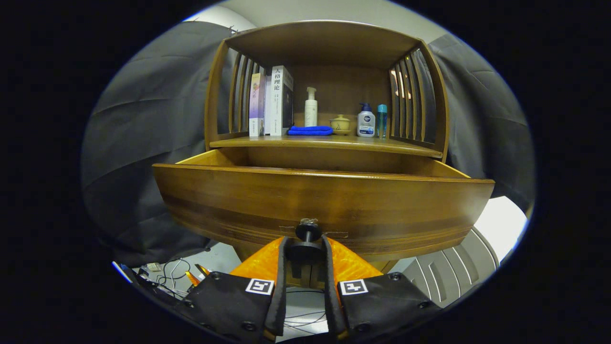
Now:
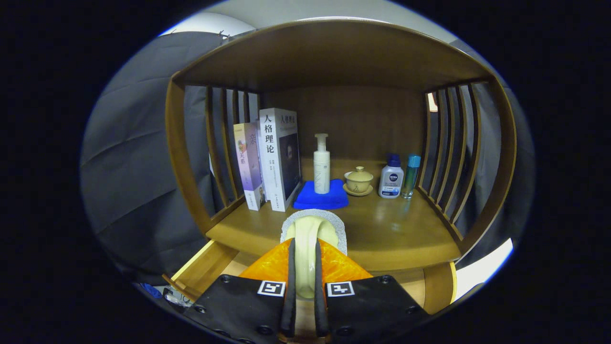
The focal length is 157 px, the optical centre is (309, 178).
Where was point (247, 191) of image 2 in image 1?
[252, 119]
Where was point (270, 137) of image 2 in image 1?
[278, 81]
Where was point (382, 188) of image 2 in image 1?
[359, 128]
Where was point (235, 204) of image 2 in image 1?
[237, 134]
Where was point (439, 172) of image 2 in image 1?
[404, 115]
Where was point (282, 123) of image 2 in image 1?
[286, 77]
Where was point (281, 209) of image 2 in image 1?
[278, 134]
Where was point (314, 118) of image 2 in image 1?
[306, 83]
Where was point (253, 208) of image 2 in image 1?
[253, 134]
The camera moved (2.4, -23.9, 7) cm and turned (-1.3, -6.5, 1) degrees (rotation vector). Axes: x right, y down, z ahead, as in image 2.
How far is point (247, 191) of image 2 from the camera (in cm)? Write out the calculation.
Match in image 1: (252, 119)
Lens distortion: too large to triangulate
Estimated depth: about 34.9 cm
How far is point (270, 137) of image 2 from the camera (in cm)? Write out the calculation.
Match in image 1: (278, 81)
Lens distortion: too large to triangulate
Estimated depth: about 30.0 cm
